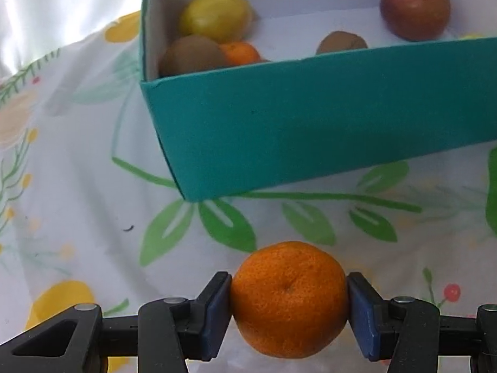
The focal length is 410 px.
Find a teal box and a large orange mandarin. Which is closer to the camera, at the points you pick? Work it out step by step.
Teal box: at (340, 108), depth ≈ 22.3 cm
Large orange mandarin: at (288, 299), depth ≈ 12.2 cm
Depths: 12.2 < 22.3
Closer: large orange mandarin
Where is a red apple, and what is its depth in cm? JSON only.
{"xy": [416, 8], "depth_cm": 32.9}
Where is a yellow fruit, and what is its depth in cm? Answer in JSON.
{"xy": [216, 14], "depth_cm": 32.1}
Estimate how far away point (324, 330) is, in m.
0.12
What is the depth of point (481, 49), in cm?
20.6
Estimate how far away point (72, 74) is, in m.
0.35
